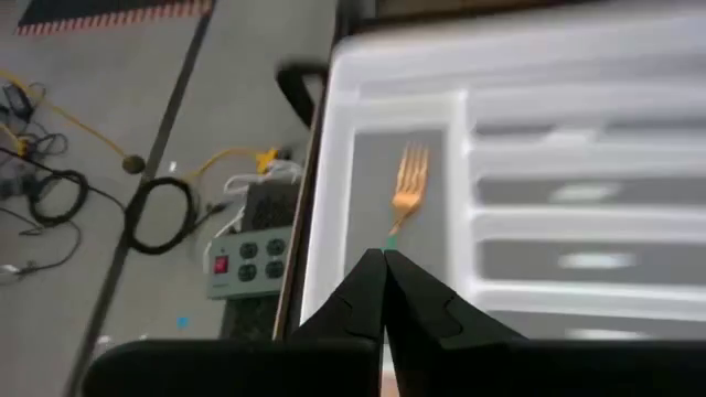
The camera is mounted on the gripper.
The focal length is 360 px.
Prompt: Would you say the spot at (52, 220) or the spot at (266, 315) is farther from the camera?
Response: The spot at (52, 220)

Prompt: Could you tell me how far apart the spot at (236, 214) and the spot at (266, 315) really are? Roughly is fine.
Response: 0.9 metres

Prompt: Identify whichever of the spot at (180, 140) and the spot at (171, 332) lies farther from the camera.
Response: The spot at (180, 140)

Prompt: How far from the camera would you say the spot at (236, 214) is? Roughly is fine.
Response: 1.4 metres

